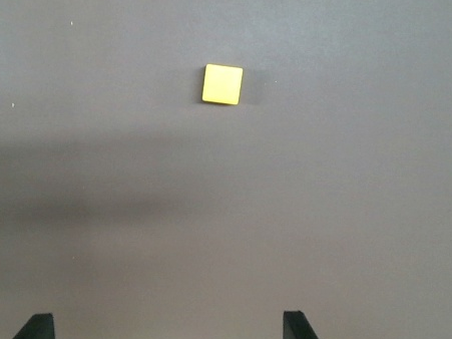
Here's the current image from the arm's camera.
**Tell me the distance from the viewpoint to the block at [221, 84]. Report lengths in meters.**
That's 0.539 meters.

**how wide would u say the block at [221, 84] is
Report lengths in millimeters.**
Best guess: 52 millimeters.

